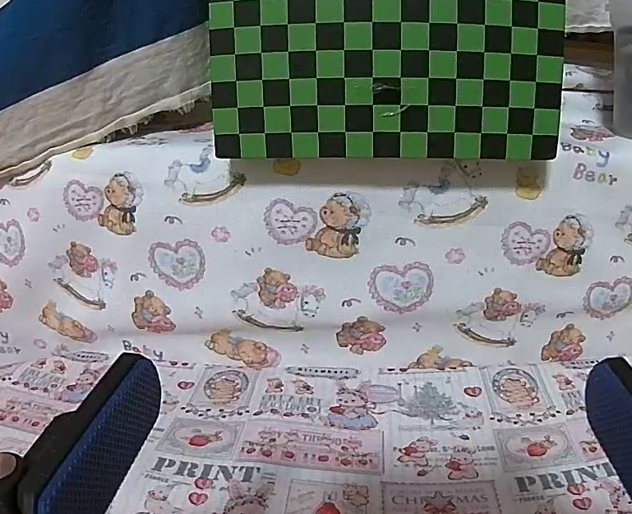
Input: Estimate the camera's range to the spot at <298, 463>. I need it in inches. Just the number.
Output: 9.3
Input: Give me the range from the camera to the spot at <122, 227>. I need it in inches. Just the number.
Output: 11.5
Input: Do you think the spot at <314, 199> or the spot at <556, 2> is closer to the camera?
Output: spot at <556, 2>
